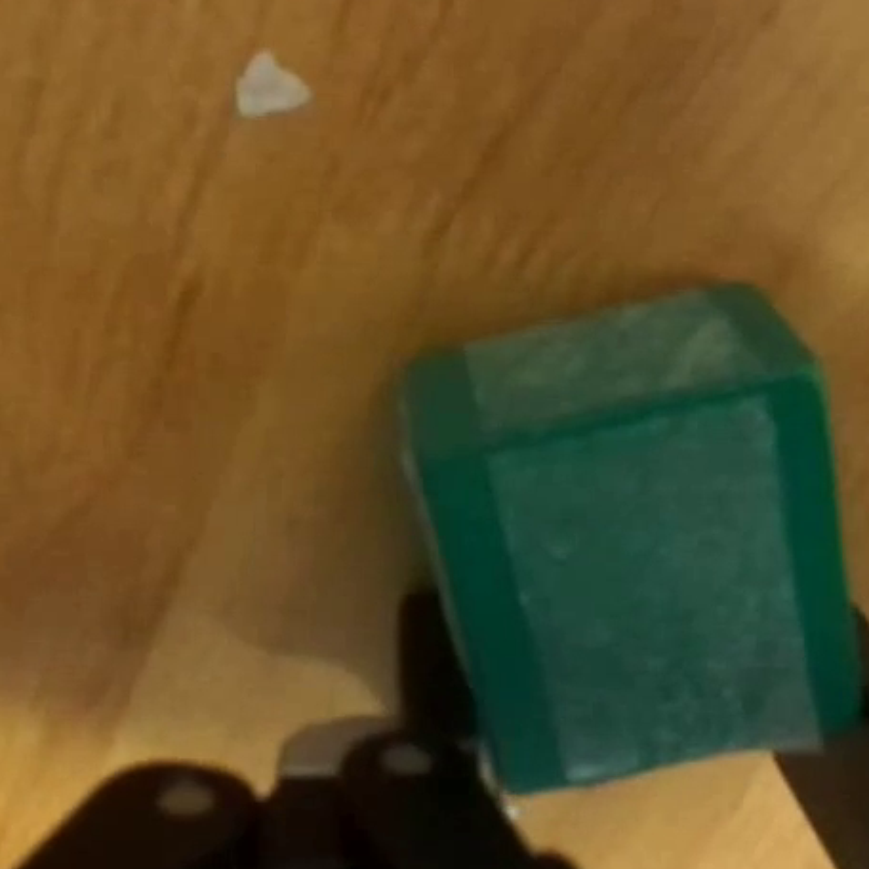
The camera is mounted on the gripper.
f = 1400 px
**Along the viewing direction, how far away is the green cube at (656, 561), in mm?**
132 millimeters.

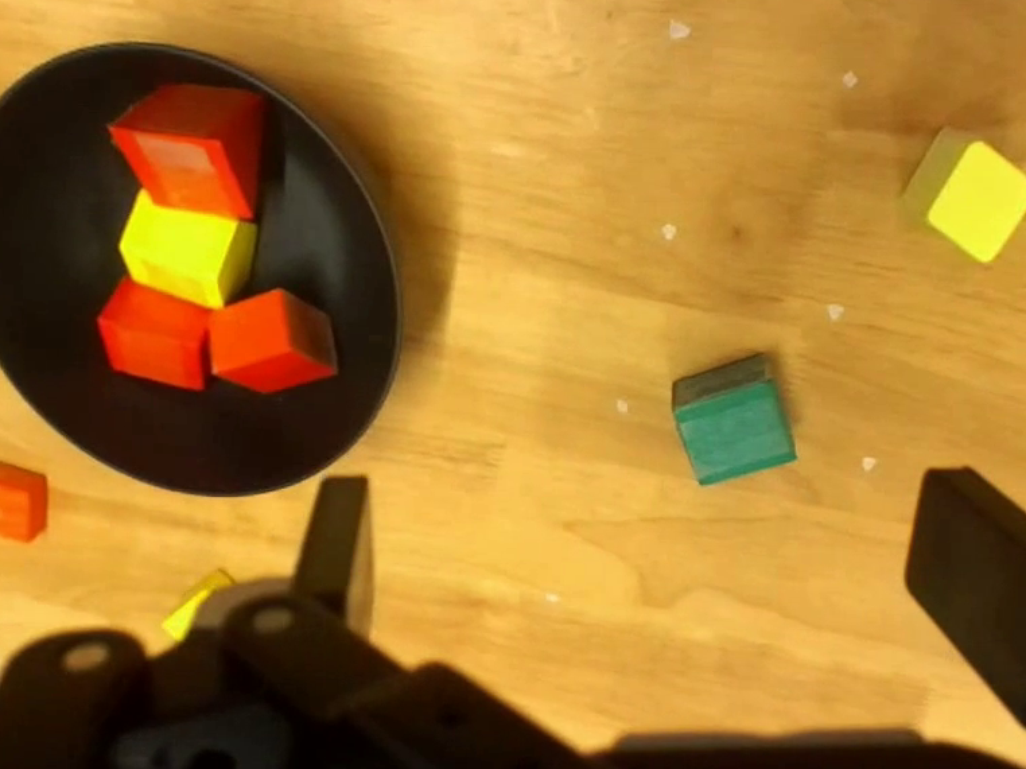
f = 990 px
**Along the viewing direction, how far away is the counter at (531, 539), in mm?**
460 millimeters.

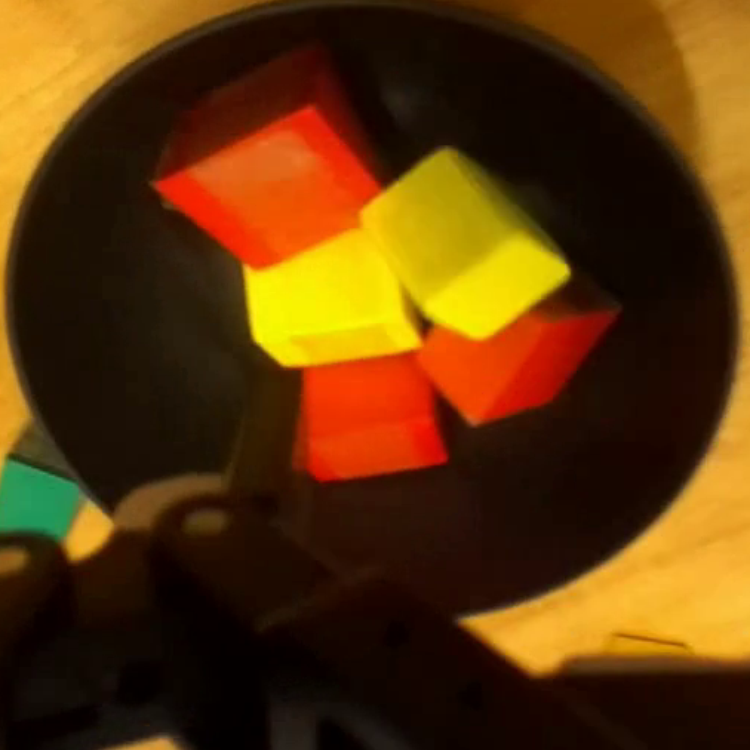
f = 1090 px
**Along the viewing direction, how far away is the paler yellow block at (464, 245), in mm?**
255 millimeters.

